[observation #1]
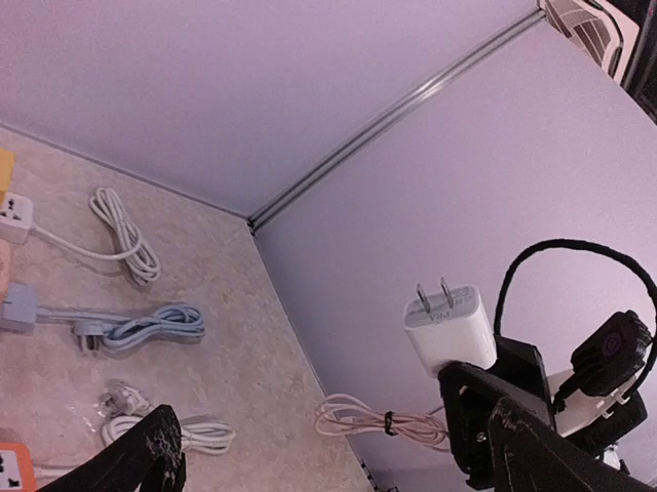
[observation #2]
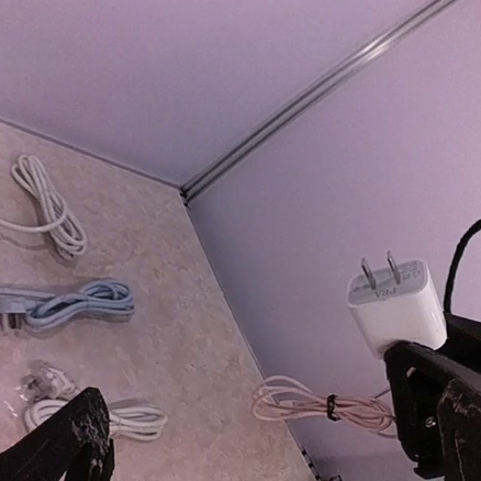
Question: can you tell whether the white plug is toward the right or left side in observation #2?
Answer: right

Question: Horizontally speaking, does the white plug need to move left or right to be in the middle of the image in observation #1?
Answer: left

